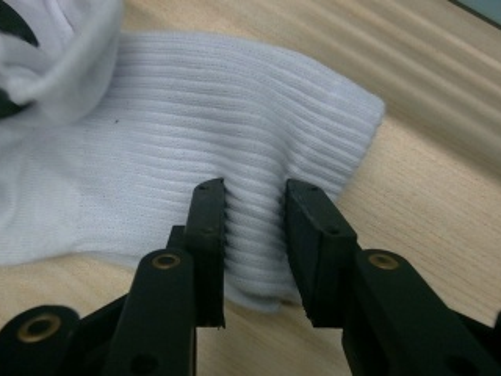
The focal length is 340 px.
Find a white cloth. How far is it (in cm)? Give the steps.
Position in the image: (168, 116)
Edges: (104, 257), (164, 33)
Apparent span = √((164 − 104)² + (257 − 33)²) = 232 px
Physical span ≈ 6.7 cm
Depth = focal length × physical span ÷ apparent span = 340 × 6.7 ÷ 232 = 9.8 cm
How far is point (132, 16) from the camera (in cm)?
12.4
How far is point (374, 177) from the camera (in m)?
0.115
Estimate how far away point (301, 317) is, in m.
0.112
